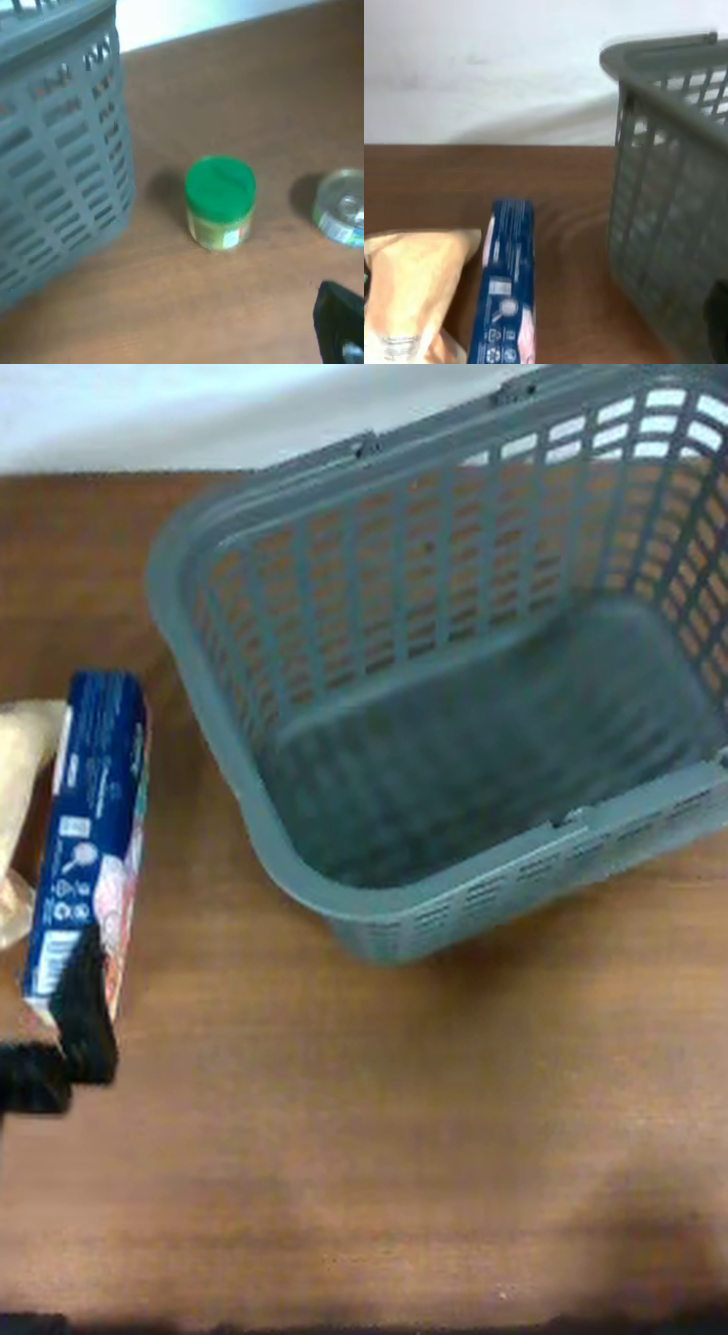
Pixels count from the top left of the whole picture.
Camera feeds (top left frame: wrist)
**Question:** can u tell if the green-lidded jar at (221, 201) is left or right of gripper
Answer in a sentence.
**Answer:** The lateral correction needed for the green-lidded jar at (221, 201) is to the right.

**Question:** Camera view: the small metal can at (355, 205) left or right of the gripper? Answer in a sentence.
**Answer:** Aligning the TCP with the small metal can at (355, 205) requires a shift to the right.

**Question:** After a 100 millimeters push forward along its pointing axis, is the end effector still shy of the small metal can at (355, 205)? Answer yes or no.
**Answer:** Yes

